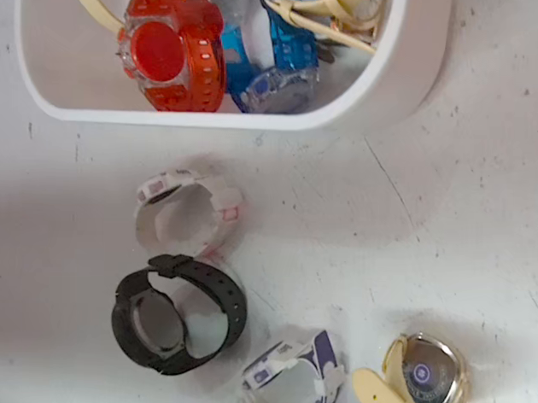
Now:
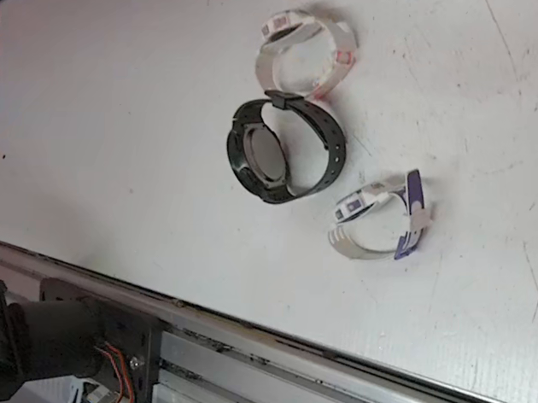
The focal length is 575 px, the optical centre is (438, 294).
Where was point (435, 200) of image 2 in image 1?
[347, 353]
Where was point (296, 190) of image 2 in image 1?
[197, 357]
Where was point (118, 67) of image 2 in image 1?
out of view
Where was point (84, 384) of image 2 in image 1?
out of view
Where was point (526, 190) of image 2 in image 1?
[439, 338]
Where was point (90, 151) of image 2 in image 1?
out of view
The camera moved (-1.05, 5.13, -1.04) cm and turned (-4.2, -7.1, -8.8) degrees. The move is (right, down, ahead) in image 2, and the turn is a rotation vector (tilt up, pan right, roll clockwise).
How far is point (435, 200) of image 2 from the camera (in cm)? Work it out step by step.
Match in image 1: (347, 353)
Lens distortion: small, but non-square pixels can throw off triangulation
Estimated depth: about 32.3 cm
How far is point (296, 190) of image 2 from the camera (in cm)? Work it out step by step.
Match in image 1: (197, 357)
Lens distortion: small, but non-square pixels can throw off triangulation
Estimated depth: about 38.4 cm
